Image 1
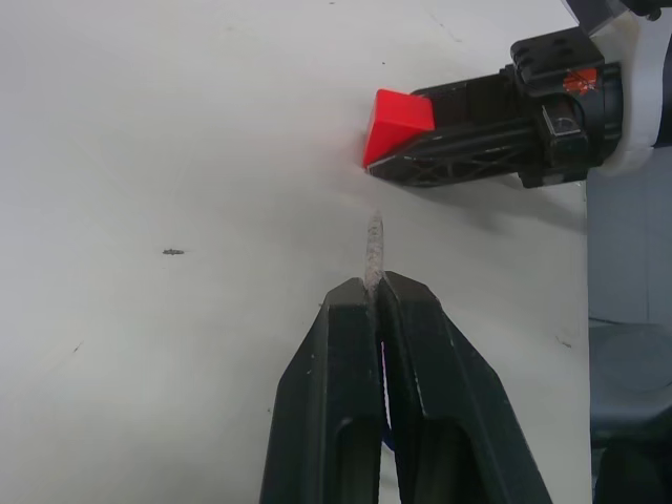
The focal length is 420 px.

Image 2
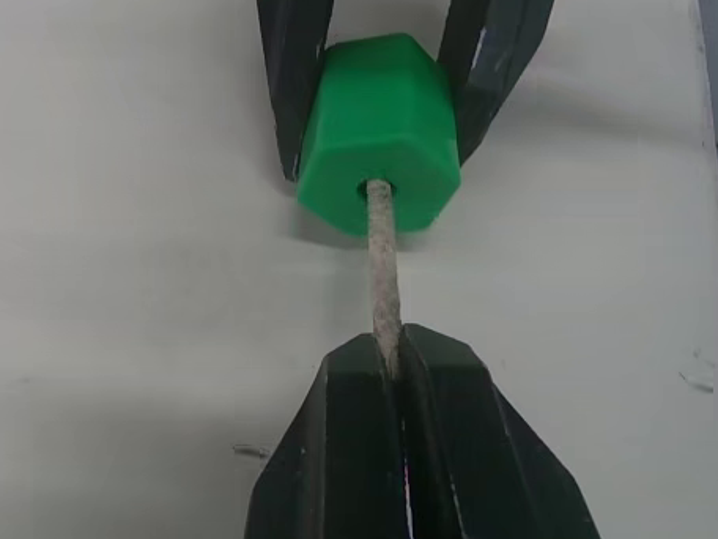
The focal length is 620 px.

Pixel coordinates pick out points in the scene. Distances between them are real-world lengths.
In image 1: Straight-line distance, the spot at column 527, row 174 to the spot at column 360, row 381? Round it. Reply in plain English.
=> Straight-line distance, the spot at column 527, row 174 to the spot at column 360, row 381: 16 centimetres.
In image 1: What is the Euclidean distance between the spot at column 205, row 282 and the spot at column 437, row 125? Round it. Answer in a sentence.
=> The spot at column 205, row 282 and the spot at column 437, row 125 are 13 centimetres apart.
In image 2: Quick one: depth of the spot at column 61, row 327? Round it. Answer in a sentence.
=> The distance between the lens and the spot at column 61, row 327 is 12 centimetres.
